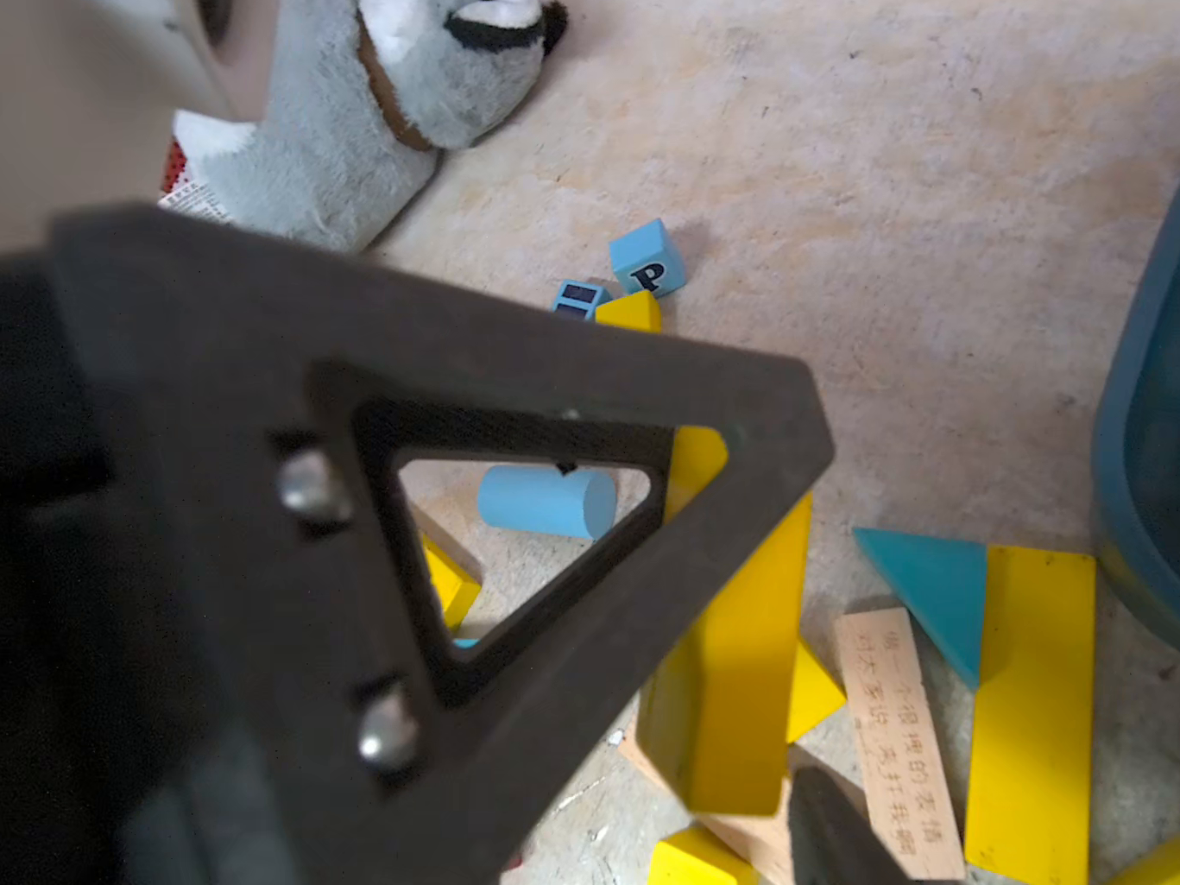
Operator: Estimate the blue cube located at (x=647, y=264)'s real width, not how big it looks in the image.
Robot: 3.0cm.
